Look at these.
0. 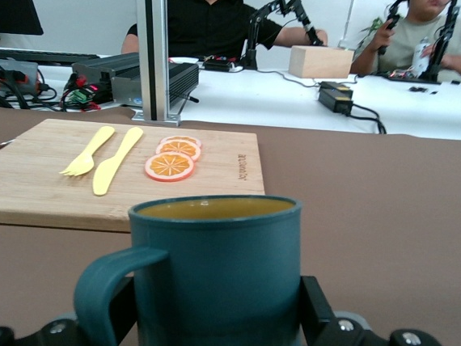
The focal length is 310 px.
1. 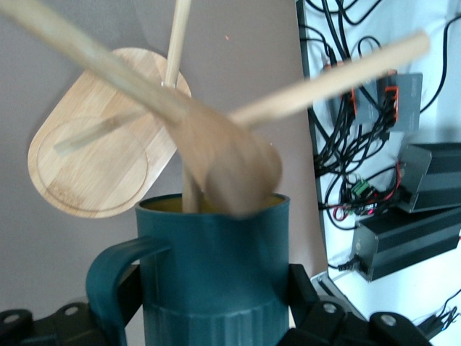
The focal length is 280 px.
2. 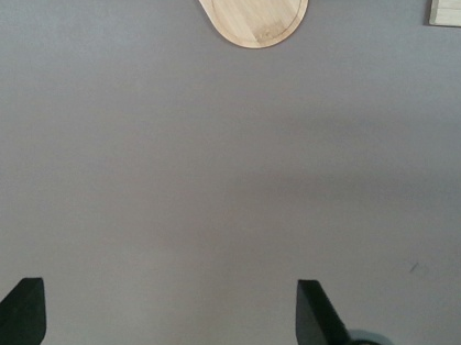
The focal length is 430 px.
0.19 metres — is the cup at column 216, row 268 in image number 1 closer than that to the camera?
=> Yes.
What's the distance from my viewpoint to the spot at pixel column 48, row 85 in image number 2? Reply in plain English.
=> The range from the camera to the spot at pixel column 48, row 85 in image number 2 is 0.583 metres.
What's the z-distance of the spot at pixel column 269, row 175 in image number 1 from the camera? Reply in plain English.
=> The camera sees the spot at pixel column 269, row 175 in image number 1 at a depth of 0.080 metres.
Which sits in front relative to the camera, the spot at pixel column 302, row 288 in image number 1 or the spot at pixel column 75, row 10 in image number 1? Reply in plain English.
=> Comparing the spot at pixel column 302, row 288 in image number 1 and the spot at pixel column 75, row 10 in image number 1, the smaller distance from the camera belongs to the spot at pixel column 302, row 288 in image number 1.
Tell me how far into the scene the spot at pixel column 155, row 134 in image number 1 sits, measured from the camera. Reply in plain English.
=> From the lens, the spot at pixel column 155, row 134 in image number 1 is about 0.345 metres away.
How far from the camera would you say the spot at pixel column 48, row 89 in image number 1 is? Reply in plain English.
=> The camera sees the spot at pixel column 48, row 89 in image number 1 at a depth of 0.299 metres.
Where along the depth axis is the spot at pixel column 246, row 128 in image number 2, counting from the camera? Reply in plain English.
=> The z-distance from the camera to the spot at pixel column 246, row 128 in image number 2 is 0.615 metres.
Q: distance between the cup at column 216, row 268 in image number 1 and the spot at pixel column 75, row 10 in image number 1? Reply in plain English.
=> Measured point to point, the cup at column 216, row 268 in image number 1 and the spot at pixel column 75, row 10 in image number 1 are 0.304 metres apart.
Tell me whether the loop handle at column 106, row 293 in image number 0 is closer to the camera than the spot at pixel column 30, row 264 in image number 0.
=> Yes.
